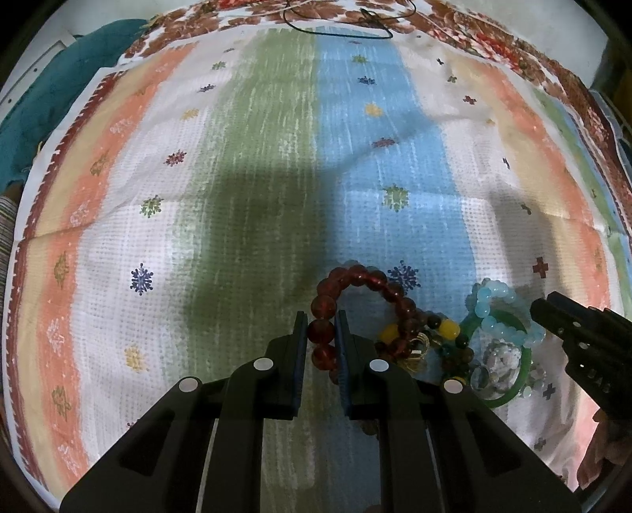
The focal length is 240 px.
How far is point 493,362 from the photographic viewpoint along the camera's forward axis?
0.131 metres

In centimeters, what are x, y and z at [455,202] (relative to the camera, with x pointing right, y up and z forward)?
(10.7, 4.6, 16.8)

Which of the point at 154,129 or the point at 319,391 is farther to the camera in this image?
the point at 154,129

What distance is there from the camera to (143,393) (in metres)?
0.114

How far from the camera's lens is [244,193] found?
167mm

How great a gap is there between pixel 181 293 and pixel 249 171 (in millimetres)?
103

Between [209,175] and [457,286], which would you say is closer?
[457,286]

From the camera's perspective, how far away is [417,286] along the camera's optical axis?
0.492 feet

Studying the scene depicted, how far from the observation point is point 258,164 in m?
0.176

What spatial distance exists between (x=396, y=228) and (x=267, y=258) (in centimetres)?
9.0

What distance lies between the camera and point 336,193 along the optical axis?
0.552 ft

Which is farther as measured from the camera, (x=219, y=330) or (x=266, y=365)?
(x=219, y=330)

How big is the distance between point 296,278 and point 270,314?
2.8 cm

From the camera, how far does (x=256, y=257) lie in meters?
0.153

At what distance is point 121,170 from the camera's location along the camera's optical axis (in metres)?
0.174

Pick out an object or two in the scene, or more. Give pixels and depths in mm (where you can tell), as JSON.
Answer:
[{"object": "striped cloth", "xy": [252, 165], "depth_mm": 175}, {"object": "black-and-yellow bead bracelet", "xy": [446, 329]}, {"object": "pale blue bead bracelet", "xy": [493, 300]}, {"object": "dark red bead bracelet", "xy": [356, 278]}, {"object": "green bangle", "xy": [521, 374]}]

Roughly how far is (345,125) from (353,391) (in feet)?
0.672

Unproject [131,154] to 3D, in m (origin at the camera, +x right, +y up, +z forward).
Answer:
(-0.199, 0.112, 0.180)
